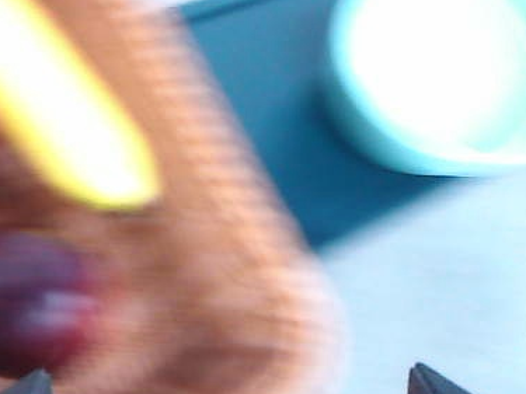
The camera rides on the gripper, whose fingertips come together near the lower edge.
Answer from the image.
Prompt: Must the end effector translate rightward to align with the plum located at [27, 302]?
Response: no

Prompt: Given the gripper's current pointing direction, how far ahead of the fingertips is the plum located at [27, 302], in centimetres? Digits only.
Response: 9.5

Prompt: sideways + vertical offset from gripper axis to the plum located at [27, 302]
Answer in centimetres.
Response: 7.3 left, then 3.0 down

